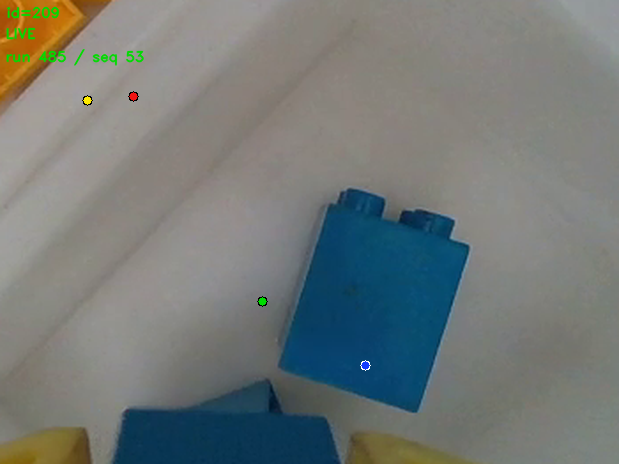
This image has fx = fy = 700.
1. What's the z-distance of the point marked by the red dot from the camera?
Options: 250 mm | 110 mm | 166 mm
110 mm
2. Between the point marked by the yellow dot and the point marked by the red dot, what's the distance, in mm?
8 mm
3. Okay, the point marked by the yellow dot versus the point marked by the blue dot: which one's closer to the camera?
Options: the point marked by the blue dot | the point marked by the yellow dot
the point marked by the yellow dot
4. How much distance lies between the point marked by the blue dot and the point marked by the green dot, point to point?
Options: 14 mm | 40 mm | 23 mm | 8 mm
40 mm
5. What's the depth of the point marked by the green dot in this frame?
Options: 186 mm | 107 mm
186 mm
